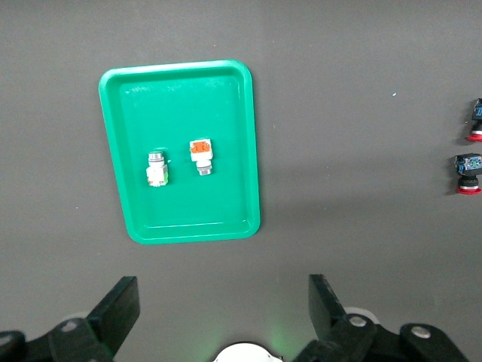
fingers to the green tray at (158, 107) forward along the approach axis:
38.4 centimetres
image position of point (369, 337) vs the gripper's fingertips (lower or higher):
Lower
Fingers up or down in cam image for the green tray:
Up
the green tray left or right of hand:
Left
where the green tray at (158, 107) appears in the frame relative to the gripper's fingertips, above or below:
Above
